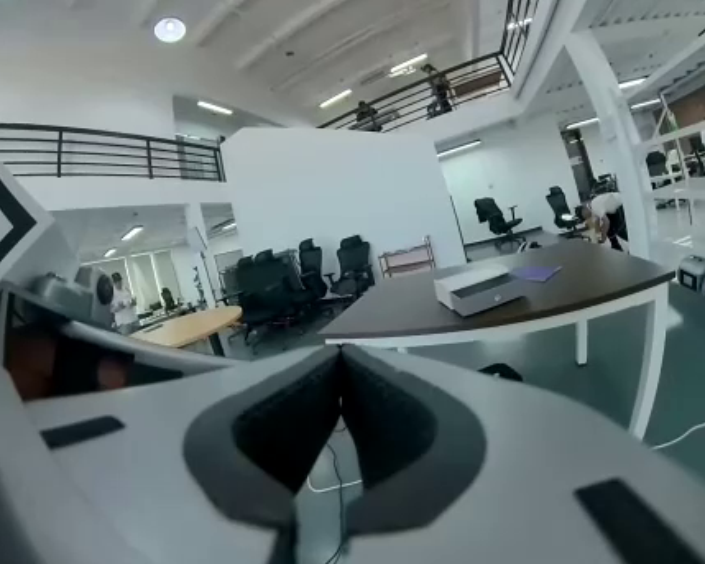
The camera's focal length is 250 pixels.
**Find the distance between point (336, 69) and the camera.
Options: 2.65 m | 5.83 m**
5.83 m

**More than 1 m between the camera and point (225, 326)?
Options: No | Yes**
Yes

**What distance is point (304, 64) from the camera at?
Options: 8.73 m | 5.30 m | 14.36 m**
5.30 m

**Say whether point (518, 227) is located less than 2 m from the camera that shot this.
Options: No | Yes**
No

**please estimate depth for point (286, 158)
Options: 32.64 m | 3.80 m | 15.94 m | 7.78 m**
3.80 m

